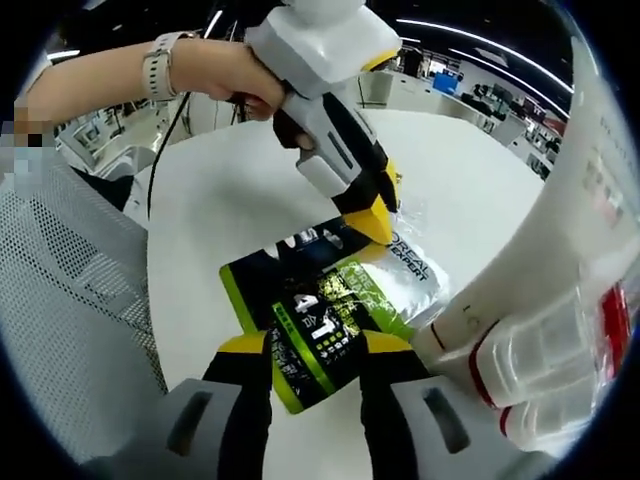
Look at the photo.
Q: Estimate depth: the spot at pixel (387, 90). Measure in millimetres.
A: Its depth is about 2742 mm.
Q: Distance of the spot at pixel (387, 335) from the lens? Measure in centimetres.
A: The depth is 9.8 cm.
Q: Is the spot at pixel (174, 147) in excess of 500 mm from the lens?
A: Nope
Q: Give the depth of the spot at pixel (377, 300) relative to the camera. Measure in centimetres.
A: Approximately 14.1 cm.
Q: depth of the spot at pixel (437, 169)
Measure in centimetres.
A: About 28.4 cm from the camera.
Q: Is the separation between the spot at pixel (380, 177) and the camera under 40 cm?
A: Yep
